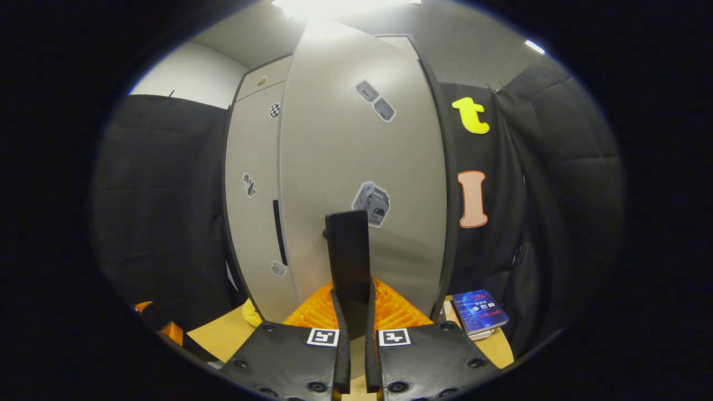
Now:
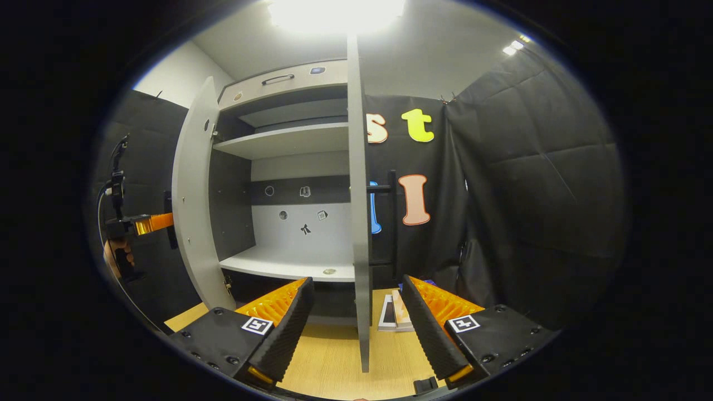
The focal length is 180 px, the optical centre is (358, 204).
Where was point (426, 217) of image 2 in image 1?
[484, 219]
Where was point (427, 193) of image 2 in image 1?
[486, 192]
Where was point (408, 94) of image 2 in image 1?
[454, 81]
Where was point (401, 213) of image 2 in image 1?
[459, 213]
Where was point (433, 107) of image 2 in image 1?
[483, 96]
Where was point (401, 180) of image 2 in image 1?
[459, 177]
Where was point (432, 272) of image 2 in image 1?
[481, 277]
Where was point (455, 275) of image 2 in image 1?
[505, 282]
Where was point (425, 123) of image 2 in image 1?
[478, 113]
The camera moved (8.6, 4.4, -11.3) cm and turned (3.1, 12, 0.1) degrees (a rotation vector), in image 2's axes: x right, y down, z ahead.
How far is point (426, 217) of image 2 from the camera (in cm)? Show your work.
Same point in image 1: (484, 219)
Lens distortion: too large to triangulate
Depth by eye ≈ 101.6 cm
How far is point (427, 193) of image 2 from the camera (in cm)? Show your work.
Same point in image 1: (486, 192)
Lens distortion: too large to triangulate
Depth by eye ≈ 101.9 cm
